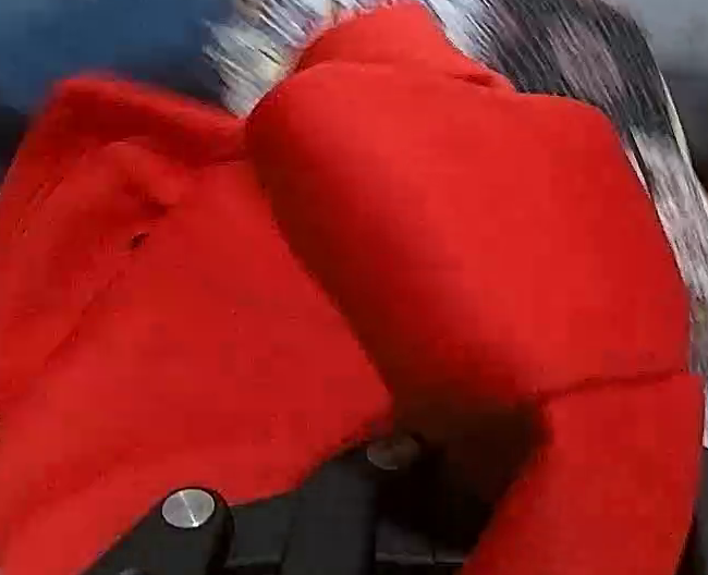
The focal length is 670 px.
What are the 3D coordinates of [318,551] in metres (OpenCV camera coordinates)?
(-0.006, 0.032, 0.076)

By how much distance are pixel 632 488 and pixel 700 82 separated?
63.39 inches

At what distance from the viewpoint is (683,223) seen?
587mm

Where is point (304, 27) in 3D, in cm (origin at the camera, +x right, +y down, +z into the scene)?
(-5.2, -23.2, 58.0)

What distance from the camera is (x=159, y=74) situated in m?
0.27

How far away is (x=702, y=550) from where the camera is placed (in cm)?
6.6

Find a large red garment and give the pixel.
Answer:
[359, 303]

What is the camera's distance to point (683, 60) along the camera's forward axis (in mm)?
1528

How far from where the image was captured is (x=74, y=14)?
0.26 meters

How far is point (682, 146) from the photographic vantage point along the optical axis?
0.67m

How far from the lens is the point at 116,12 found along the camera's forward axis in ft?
0.88

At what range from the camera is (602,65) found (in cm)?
69.6
